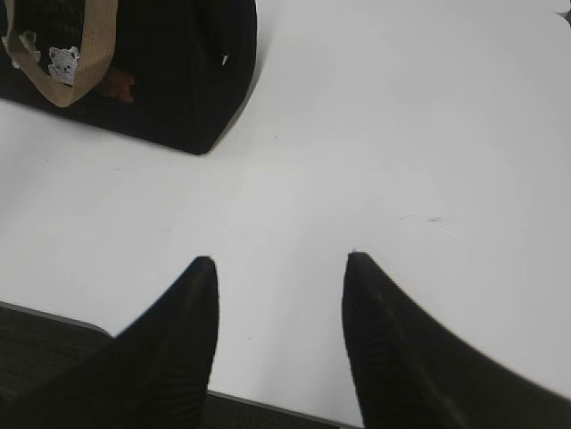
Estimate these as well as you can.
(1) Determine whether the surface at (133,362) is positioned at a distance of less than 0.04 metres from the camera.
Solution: No.
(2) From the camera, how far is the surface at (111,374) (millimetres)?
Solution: 67 millimetres.
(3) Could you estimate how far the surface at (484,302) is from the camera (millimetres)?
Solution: 351 millimetres.
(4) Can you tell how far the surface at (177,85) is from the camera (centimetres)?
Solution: 37.0 centimetres.
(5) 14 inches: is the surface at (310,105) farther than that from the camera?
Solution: Yes.
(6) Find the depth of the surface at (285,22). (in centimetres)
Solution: 55.8 centimetres.
